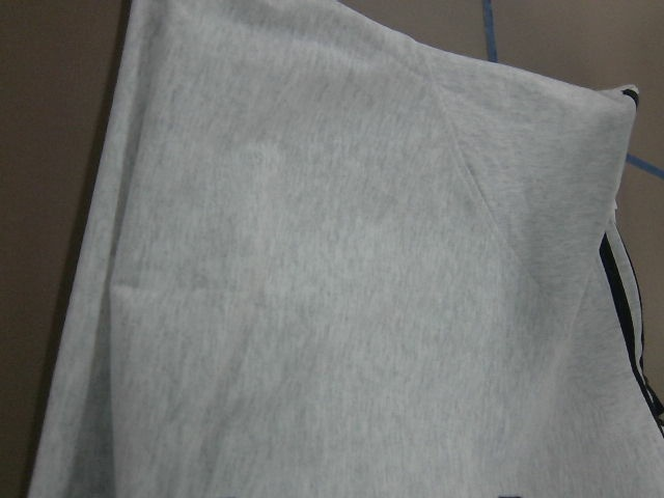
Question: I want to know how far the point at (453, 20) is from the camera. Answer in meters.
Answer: 0.329

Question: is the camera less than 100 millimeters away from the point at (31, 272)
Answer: no

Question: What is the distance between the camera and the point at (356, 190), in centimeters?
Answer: 23.9

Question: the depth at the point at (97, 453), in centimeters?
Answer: 16.2

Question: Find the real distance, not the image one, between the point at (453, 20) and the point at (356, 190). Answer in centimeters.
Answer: 17.2

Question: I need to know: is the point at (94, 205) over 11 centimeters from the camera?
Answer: yes

